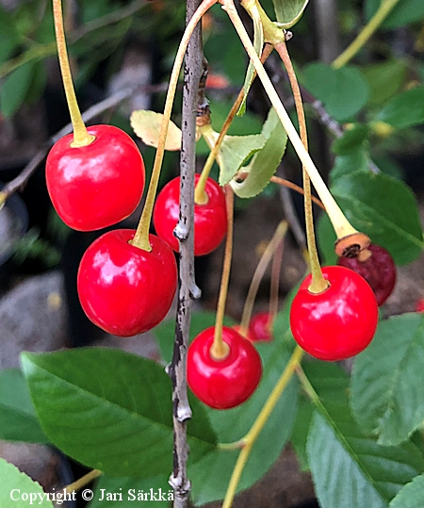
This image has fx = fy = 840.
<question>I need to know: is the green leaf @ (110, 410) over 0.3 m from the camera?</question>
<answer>No</answer>
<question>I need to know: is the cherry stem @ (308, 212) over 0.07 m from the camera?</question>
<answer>Yes</answer>
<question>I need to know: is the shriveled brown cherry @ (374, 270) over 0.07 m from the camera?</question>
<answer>Yes</answer>
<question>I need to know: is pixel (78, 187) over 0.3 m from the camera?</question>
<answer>No</answer>
